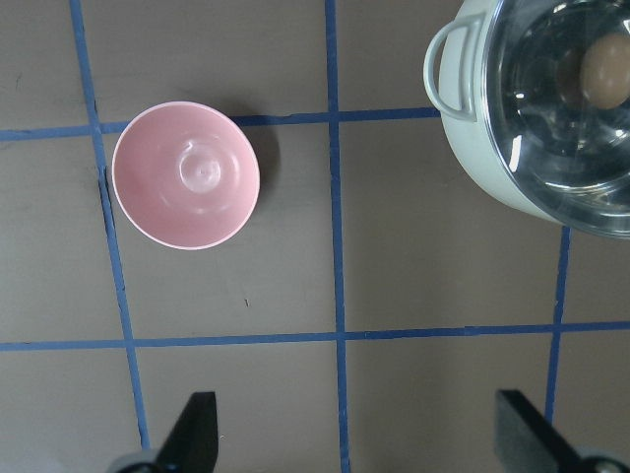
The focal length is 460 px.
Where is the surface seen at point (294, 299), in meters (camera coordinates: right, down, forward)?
(-0.027, 0.069, 0.498)

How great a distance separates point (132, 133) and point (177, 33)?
0.109 meters

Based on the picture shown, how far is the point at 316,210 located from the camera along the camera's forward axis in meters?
0.473

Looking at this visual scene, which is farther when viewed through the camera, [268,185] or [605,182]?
[268,185]

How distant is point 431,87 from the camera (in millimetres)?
334

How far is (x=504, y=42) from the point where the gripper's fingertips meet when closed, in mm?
281

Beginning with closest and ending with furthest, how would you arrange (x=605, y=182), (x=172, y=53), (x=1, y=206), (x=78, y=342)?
(x=605, y=182) < (x=172, y=53) < (x=1, y=206) < (x=78, y=342)

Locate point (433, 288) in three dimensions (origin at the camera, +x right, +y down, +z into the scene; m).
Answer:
(0.124, 0.057, 0.492)

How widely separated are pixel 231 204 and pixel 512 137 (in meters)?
0.259

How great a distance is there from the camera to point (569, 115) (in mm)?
391

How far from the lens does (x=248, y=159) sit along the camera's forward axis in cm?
41.7

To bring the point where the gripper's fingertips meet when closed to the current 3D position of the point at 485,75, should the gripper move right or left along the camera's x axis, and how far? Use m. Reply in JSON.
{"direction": "right", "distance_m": 0.106}

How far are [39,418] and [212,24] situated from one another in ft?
1.614

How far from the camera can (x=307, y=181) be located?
466mm

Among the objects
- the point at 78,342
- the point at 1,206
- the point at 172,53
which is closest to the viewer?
the point at 172,53

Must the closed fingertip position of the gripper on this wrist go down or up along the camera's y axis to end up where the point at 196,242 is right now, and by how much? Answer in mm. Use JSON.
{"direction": "up", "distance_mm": 52}

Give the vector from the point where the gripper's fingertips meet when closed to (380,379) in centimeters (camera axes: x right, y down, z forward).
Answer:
(5.8, 10.7, 36.1)

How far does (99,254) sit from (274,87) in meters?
0.257

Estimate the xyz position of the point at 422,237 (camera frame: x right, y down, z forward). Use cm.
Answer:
(10.9, 0.2, 47.9)

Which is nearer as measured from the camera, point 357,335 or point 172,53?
point 172,53

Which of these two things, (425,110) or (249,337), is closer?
(425,110)

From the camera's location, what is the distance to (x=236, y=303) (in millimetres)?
500

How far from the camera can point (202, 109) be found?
40.0cm

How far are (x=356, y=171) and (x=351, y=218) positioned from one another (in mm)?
48

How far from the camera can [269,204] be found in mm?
472

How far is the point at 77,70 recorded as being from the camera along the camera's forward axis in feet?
1.454

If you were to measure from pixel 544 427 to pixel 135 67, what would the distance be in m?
0.453
